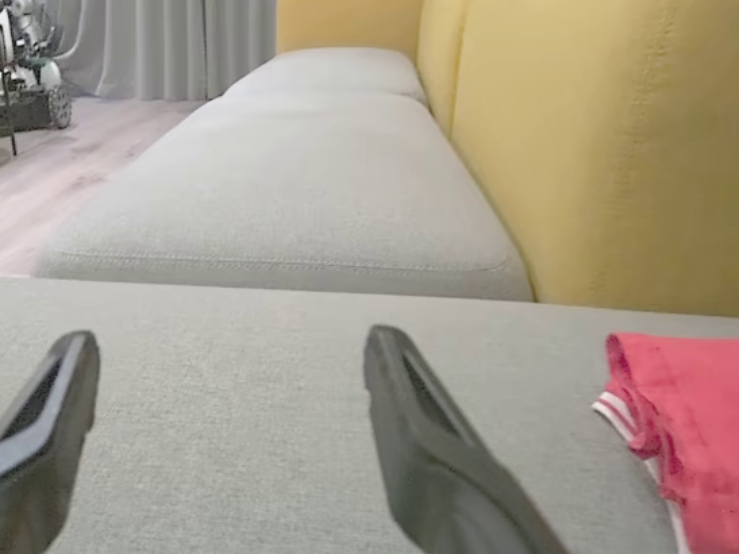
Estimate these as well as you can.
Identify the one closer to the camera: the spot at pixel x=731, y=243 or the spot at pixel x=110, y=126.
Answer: The spot at pixel x=731, y=243
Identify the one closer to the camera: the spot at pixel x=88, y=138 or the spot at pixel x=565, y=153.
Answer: The spot at pixel x=565, y=153
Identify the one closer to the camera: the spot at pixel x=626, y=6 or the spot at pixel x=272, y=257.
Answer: The spot at pixel x=626, y=6
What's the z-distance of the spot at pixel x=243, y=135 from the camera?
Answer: 41.6 inches
